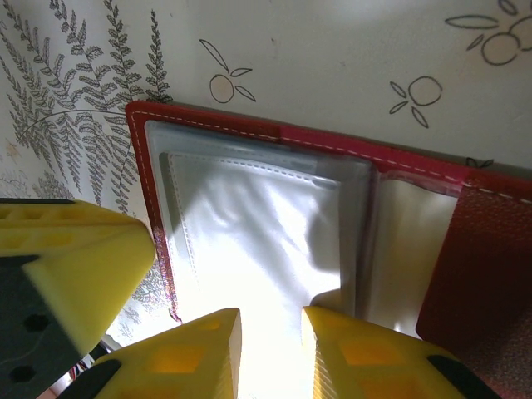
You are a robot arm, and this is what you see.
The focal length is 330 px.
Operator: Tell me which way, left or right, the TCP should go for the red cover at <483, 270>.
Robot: Right.
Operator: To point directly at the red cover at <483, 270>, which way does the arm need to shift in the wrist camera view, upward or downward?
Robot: Up.
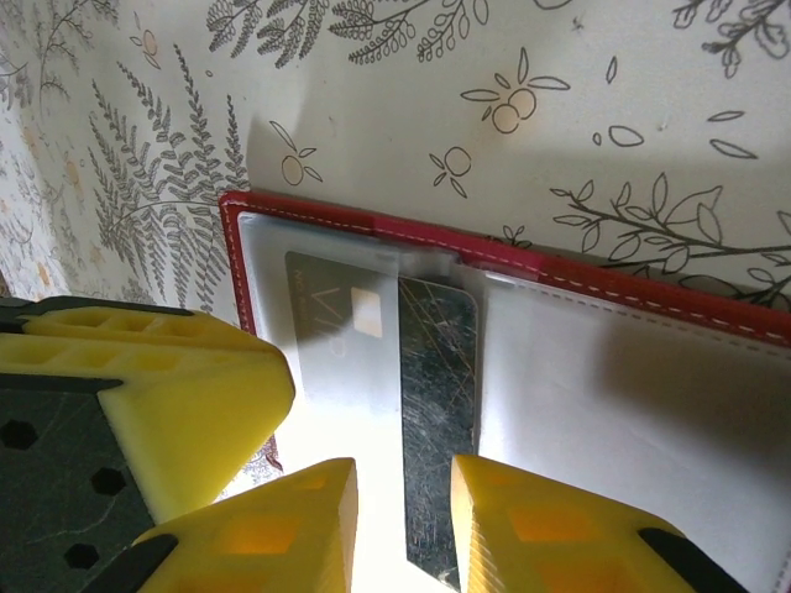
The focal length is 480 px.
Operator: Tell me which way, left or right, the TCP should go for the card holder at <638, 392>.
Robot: Right.
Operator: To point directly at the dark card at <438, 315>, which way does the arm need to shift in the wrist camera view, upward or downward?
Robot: Up.
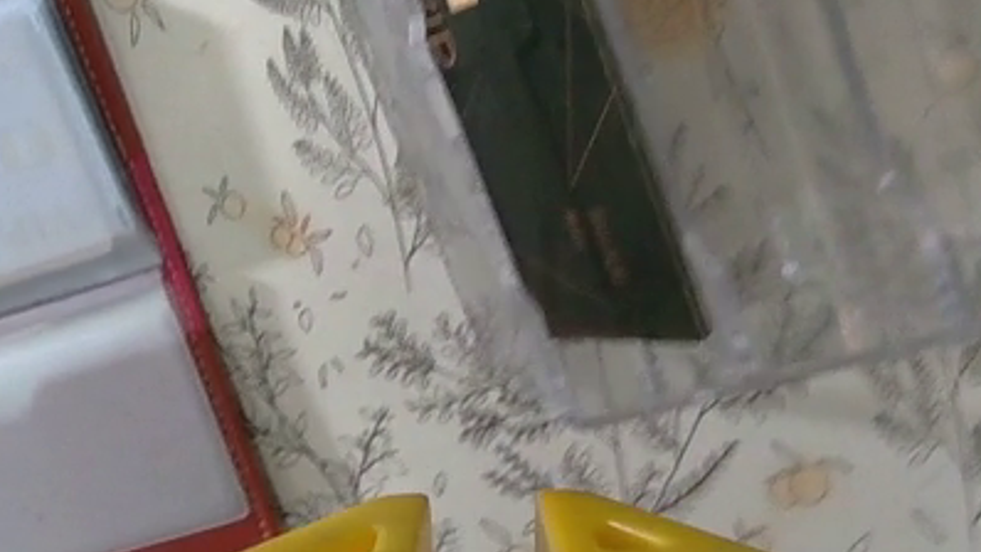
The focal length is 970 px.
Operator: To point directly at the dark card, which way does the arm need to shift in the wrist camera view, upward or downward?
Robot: Up.
